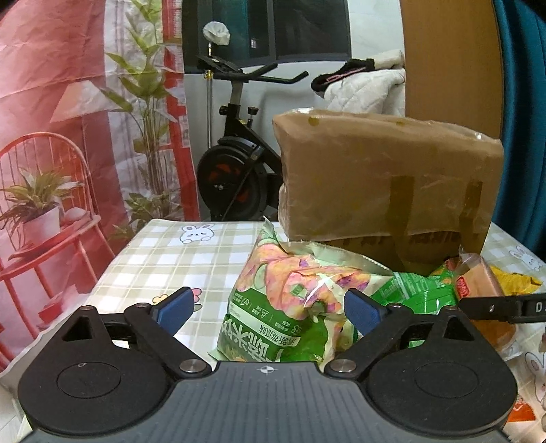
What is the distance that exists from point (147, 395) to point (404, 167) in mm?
269

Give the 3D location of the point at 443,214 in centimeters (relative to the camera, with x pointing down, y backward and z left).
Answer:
(-1.8, -25.1, -20.8)

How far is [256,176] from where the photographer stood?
1289 mm

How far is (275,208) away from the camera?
1403 millimetres

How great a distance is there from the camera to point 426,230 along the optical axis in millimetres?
261

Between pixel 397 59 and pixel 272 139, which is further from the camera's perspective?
pixel 272 139

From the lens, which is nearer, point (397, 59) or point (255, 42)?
point (397, 59)

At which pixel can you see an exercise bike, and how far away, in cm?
[238, 163], 128.4 cm

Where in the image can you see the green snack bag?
(283, 306)

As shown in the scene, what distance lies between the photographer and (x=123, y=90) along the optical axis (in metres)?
0.709

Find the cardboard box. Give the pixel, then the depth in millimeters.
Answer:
[389, 177], 236 millimeters

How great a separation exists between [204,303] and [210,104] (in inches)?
60.59

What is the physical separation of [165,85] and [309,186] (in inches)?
37.46

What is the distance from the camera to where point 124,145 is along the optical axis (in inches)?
30.98

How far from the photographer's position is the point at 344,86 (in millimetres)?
821

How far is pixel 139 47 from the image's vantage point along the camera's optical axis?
0.693 meters

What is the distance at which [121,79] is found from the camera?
684 mm

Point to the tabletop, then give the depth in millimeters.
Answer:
(163, 258), 423 millimeters

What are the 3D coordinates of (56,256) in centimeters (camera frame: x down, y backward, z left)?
(8.9, -61.3, 69.1)

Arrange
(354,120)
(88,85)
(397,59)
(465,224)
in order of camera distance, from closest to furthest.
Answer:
(354,120) → (465,224) → (88,85) → (397,59)

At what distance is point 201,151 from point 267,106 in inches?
20.04

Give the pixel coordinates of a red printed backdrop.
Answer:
(51, 102)
